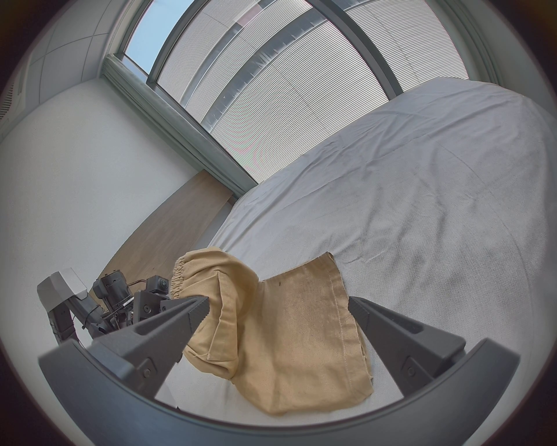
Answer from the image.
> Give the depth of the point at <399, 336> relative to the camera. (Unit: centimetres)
4.3
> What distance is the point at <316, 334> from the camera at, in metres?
0.196
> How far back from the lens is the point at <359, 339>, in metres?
0.151
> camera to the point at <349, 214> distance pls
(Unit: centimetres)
32.1
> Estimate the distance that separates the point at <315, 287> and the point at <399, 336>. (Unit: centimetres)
21.5
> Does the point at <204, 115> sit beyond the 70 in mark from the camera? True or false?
false
